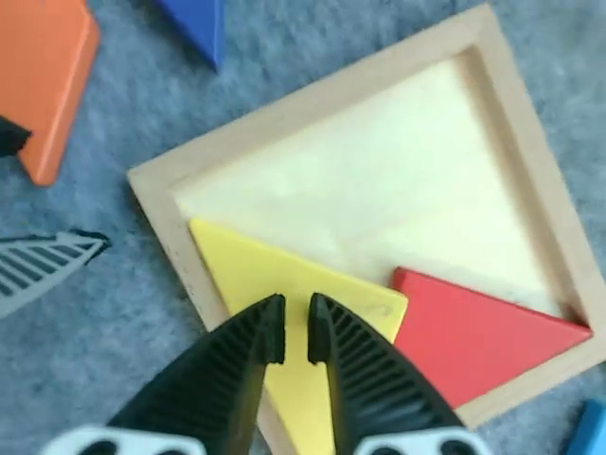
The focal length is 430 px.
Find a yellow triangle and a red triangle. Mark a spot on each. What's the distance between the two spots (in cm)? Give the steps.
Yellow triangle: pixel (276, 275), depth ≈ 12.5 cm
Red triangle: pixel (473, 332), depth ≈ 13.4 cm
Difference in the image plane ≈ 6.4 cm
Depth difference = 13.4 - 12.5 = 0.9 cm
Distance = √(difference in the image plane² + depth difference²) = √(6.4² + 0.9²) = 6.5 cm
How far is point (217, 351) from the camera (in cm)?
9.5
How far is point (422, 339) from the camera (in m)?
0.132
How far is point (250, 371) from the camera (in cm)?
9.3
